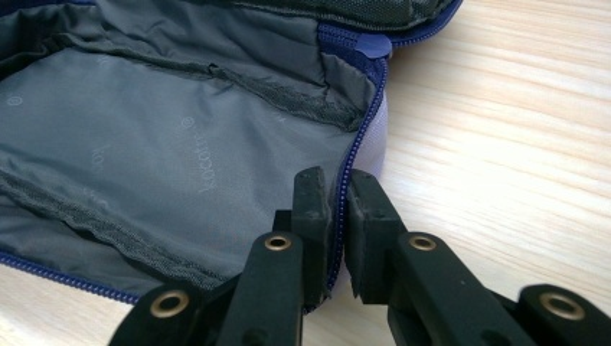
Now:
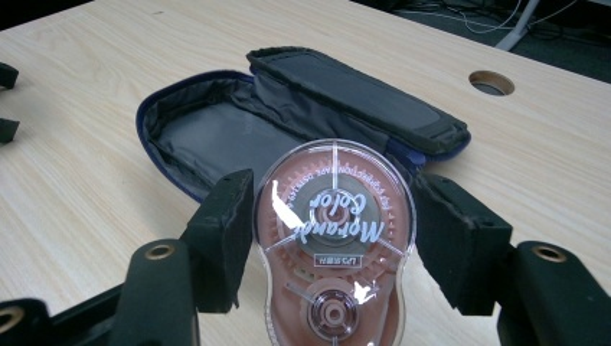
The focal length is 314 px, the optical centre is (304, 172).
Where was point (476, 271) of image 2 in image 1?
on the gripper
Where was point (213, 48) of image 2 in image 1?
out of view
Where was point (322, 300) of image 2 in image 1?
out of view
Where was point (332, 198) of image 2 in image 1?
out of view
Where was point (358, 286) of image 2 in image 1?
out of view
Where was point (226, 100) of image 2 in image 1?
[66, 45]
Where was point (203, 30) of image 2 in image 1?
out of view
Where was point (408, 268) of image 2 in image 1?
hidden
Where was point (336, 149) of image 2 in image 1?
moved
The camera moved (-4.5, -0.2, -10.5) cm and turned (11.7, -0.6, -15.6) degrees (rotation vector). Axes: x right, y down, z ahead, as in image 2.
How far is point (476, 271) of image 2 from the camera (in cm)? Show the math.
Match in image 1: it moves with the camera, so can't triangulate
Depth by eye ~ 6.9 cm
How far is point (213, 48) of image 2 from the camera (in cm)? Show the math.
Match in image 1: out of view, so can't triangulate
Depth by eye ~ 39.2 cm
